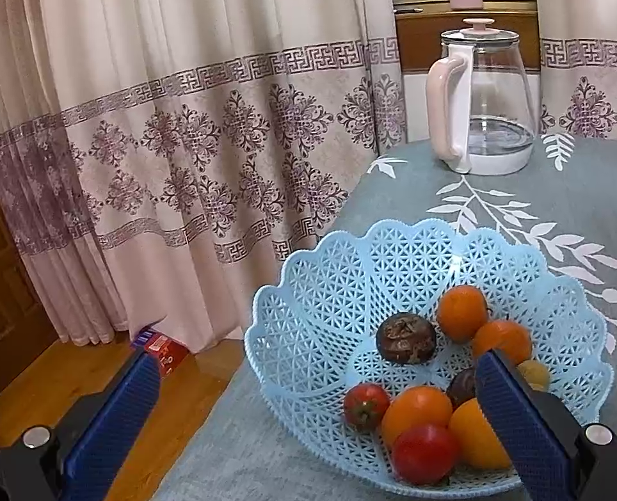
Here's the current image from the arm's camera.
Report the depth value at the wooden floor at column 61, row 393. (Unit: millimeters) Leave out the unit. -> 1223
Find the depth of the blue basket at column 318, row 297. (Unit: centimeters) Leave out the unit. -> 28
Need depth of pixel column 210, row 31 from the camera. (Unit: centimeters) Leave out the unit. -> 70
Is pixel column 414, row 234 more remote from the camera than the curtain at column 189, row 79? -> No.
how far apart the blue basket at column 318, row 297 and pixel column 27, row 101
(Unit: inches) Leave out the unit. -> 50
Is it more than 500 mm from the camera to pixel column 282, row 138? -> Yes.
